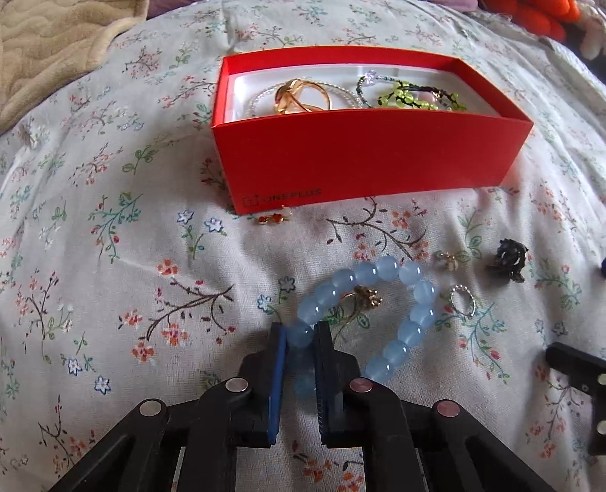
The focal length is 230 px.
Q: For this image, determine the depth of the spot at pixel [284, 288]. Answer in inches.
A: The spot at pixel [284, 288] is at a depth of 5.0 in.
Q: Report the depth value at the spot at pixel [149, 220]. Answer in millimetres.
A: The spot at pixel [149, 220] is at a depth of 139 mm.
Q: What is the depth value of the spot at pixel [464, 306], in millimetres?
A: The estimated depth of the spot at pixel [464, 306] from the camera is 121 mm.
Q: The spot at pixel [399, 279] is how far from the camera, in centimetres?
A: The range from the camera to the spot at pixel [399, 279] is 12.9 cm.
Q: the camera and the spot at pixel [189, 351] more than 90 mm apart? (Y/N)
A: Y
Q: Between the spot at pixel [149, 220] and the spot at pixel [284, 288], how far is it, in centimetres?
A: distance from the spot at pixel [284, 288] to the spot at pixel [149, 220] is roughly 8.6 cm
